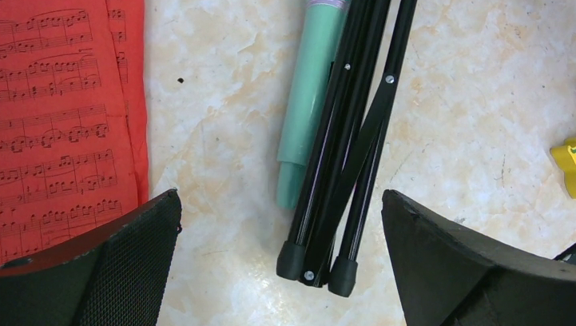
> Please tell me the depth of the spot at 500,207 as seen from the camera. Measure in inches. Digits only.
13.0
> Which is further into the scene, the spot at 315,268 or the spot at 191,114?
spot at 191,114
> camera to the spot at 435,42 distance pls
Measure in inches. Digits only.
13.2
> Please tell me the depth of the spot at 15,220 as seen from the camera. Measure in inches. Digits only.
9.9
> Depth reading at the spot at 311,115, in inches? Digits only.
10.7
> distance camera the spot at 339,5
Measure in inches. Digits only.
11.0
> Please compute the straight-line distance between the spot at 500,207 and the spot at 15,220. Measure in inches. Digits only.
16.2
